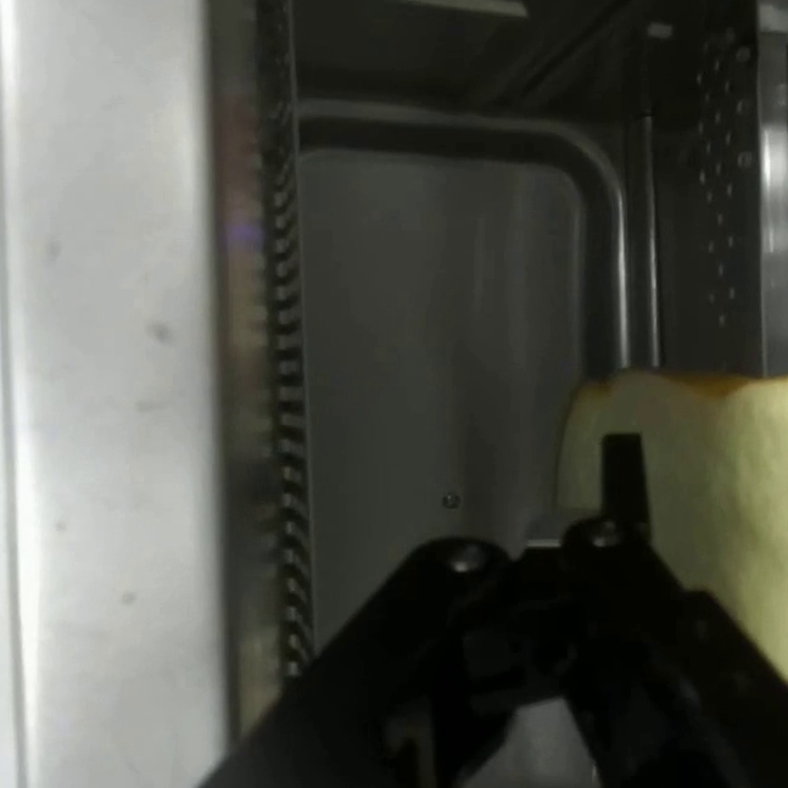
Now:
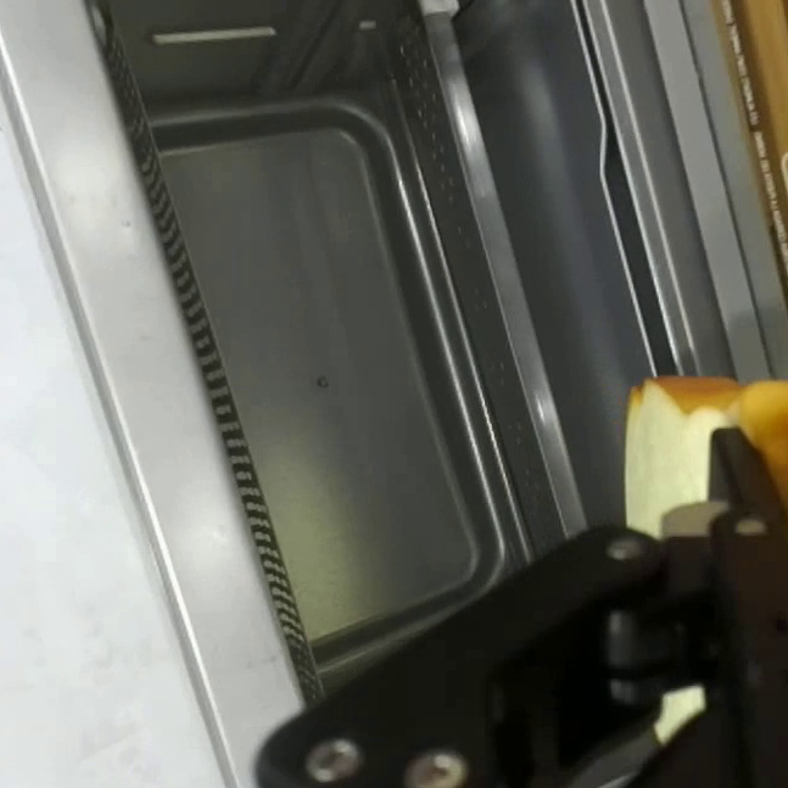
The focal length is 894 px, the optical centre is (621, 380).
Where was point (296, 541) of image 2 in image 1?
hidden
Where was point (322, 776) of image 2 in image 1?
on the gripper
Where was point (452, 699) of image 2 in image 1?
on the gripper
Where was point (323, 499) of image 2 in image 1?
hidden
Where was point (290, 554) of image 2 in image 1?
hidden
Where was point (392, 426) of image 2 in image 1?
hidden
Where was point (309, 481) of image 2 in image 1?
hidden
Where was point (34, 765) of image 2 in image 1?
out of view
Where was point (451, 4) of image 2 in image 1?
out of view
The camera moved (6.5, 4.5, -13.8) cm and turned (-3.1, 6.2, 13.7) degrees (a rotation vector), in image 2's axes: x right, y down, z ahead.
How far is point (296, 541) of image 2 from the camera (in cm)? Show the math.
In image 1: hidden, so can't triangulate
Depth ≈ 46.4 cm
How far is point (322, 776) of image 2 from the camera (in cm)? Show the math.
In image 1: it moves with the camera, so can't triangulate
Depth ≈ 8.1 cm
